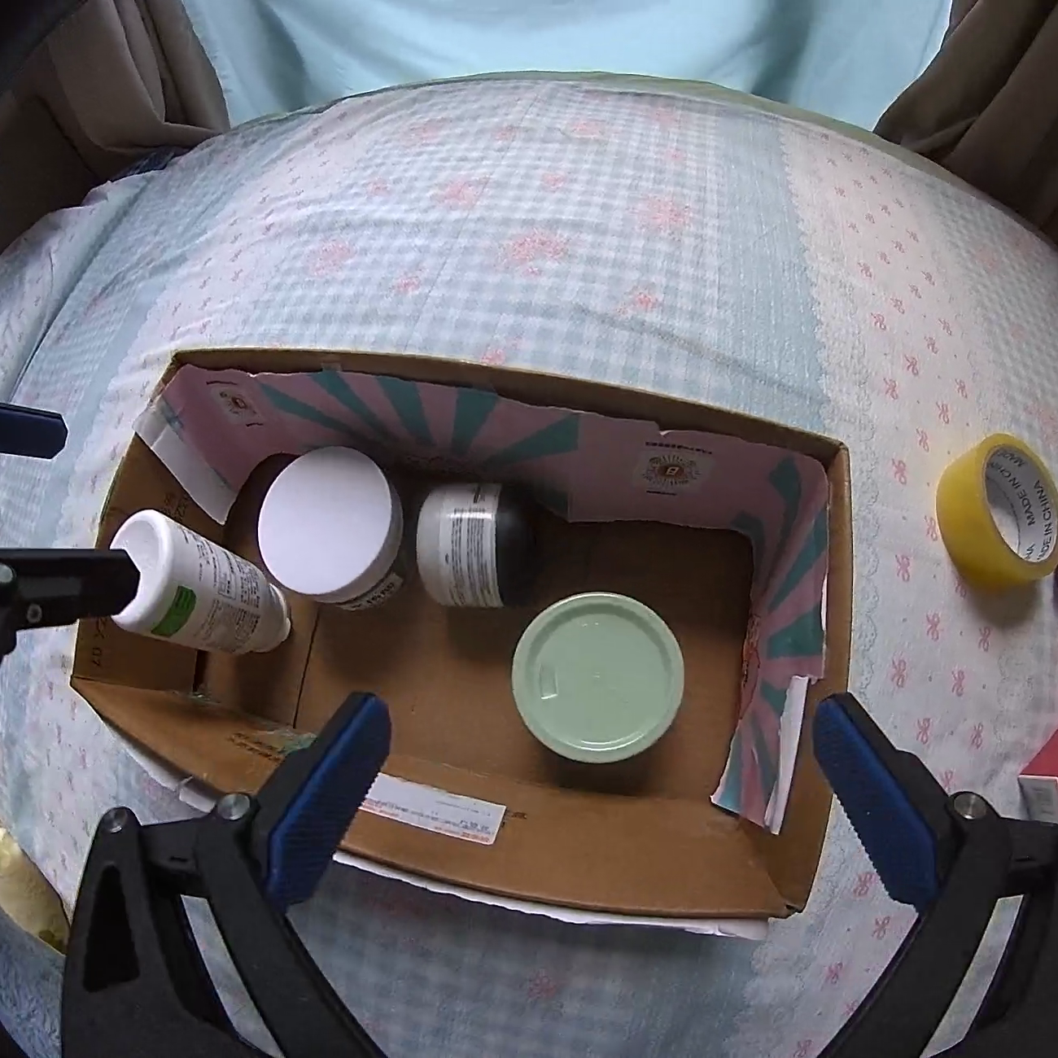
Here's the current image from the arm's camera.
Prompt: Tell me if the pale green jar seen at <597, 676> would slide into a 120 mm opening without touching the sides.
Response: Yes.

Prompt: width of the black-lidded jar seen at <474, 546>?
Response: 50 mm.

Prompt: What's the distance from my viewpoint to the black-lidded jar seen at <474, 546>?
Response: 200 mm.

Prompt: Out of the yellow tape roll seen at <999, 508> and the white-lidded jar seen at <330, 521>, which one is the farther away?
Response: The yellow tape roll.

